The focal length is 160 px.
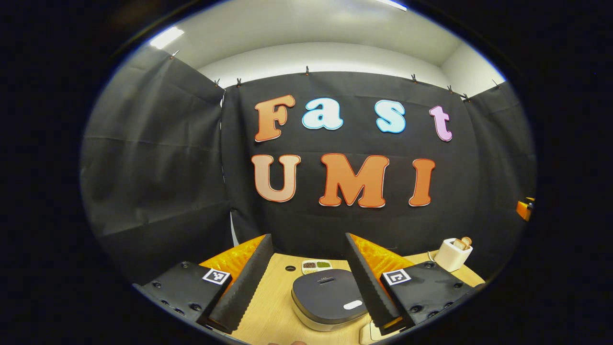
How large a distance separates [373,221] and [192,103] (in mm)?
1317

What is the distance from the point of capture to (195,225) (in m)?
0.62

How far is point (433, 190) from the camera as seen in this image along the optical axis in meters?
0.66

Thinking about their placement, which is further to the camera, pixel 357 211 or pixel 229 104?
pixel 229 104

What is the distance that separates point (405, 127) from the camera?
70.2 cm

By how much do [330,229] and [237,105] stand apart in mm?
1150

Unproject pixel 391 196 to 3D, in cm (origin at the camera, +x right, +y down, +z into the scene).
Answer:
(45.4, 13.5, 72.0)

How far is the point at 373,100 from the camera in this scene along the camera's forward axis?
2.441 feet

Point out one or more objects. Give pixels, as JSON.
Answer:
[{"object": "pale wood-grain bench", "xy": [273, 311]}, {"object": "rice cooker", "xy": [328, 298]}]

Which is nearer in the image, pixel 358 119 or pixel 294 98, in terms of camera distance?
pixel 358 119

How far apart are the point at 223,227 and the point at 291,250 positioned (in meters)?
0.48

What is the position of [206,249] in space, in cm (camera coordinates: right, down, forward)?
(-58.4, 49.8, 65.2)

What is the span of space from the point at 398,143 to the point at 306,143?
0.51m

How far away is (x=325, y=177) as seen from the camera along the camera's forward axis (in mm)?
796

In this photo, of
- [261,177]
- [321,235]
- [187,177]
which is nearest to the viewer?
[187,177]

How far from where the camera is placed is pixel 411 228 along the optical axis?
0.68 metres

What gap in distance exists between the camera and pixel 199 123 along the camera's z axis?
0.73 m

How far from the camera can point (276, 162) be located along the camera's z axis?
87.0cm
